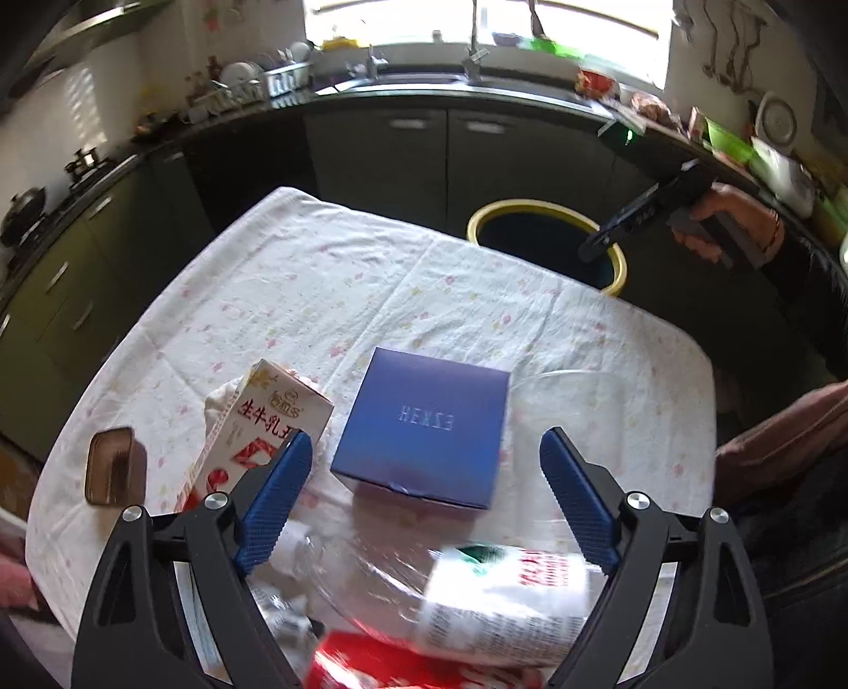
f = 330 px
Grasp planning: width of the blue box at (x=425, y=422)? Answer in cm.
7.9

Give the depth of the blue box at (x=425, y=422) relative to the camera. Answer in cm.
16.3

